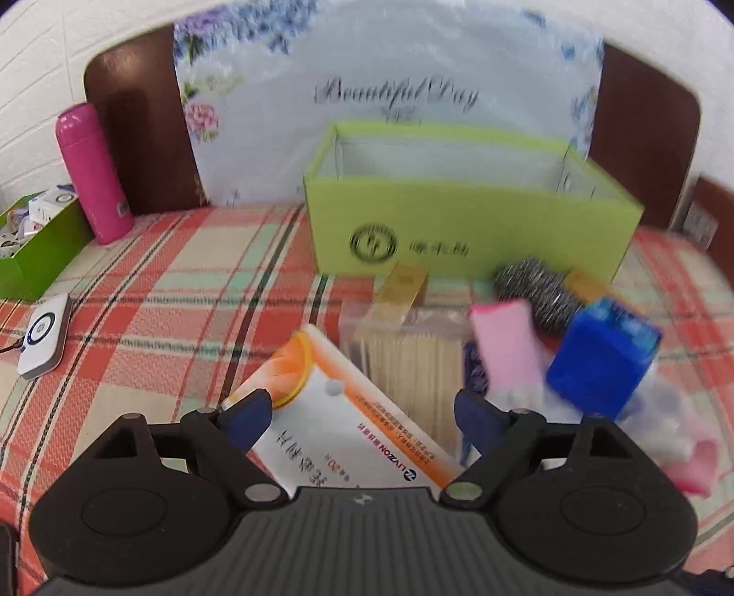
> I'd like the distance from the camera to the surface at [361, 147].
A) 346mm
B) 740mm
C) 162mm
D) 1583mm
A
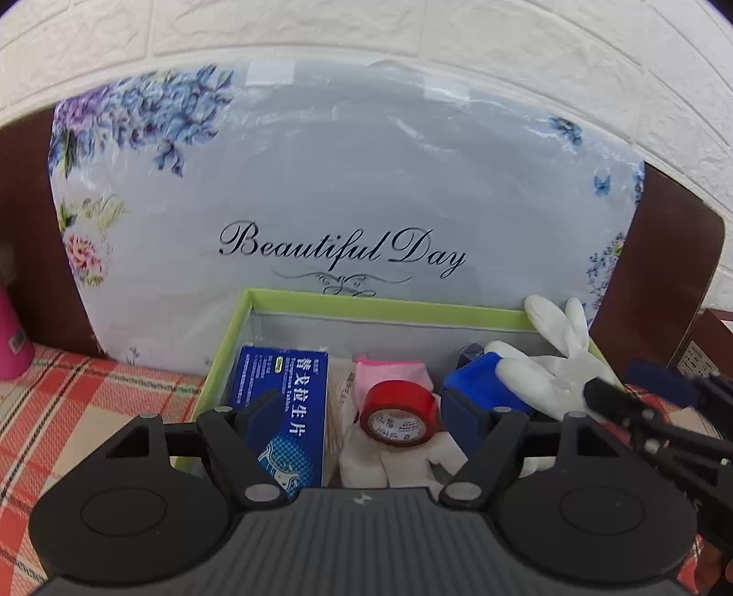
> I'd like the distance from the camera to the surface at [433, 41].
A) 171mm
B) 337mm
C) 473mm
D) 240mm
A
